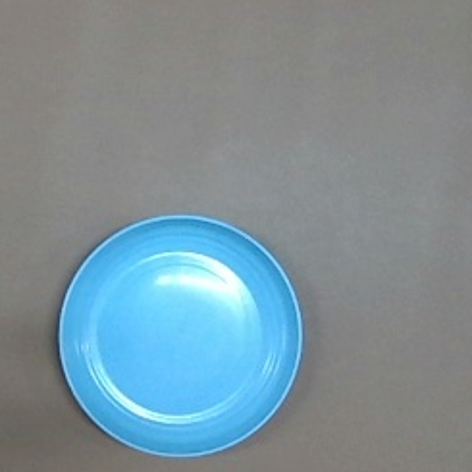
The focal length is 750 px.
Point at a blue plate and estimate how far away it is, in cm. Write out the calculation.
Position in the image: (180, 336)
Endpoints: (58, 336), (301, 336)
Span in pixels = 301 - 58 = 243 px
Physical span ≈ 19.8 cm
Depth = focal length · physical span / span in pixels = 750 · 19.8 / 243 = 61.1 cm
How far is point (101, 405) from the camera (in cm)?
61.3
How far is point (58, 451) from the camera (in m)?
0.628
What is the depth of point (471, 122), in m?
0.636
